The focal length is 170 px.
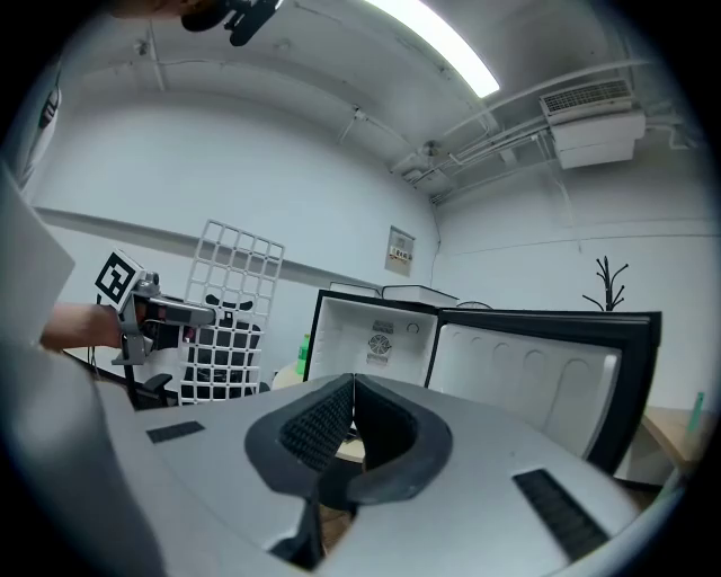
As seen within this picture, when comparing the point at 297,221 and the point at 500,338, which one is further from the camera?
the point at 297,221

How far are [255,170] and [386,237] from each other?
1.518m

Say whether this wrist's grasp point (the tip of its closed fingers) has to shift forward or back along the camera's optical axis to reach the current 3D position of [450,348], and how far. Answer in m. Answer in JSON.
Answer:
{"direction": "forward", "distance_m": 0.237}

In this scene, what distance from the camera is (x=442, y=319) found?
0.390 metres

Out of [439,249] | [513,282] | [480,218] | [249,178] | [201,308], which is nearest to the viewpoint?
[201,308]

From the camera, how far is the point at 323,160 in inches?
59.78

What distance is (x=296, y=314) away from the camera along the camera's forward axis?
5.038 ft

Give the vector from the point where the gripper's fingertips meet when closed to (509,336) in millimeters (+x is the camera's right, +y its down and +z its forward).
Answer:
(234, 18, 95)

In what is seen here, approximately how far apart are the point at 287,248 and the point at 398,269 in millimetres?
1268

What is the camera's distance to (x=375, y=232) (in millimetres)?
1847

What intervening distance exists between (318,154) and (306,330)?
5.959 feet

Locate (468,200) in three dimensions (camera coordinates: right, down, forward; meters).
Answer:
(1.547, -1.268, 2.012)

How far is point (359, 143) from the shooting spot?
1.698m

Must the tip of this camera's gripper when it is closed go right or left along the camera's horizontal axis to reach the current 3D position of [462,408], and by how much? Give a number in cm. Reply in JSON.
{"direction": "right", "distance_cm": 5.3}

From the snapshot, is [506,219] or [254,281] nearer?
[254,281]

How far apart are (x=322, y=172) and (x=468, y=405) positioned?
1.960 metres

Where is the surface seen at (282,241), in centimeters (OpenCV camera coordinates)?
(-65.9, -40.7, 135.7)

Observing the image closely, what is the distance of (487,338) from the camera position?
247 mm

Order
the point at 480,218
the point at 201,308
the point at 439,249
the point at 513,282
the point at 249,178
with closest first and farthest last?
the point at 201,308 → the point at 249,178 → the point at 513,282 → the point at 480,218 → the point at 439,249

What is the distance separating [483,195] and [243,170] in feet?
9.083

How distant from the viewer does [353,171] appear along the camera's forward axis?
1.695m

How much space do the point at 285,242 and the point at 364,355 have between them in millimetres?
1163

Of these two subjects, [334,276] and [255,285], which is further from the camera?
[334,276]

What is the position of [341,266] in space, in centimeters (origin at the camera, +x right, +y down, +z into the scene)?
(-16.9, -22.1, 164.4)

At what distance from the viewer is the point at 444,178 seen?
193.5 centimetres

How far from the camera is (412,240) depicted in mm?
2152

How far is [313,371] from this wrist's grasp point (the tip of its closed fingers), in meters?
0.531
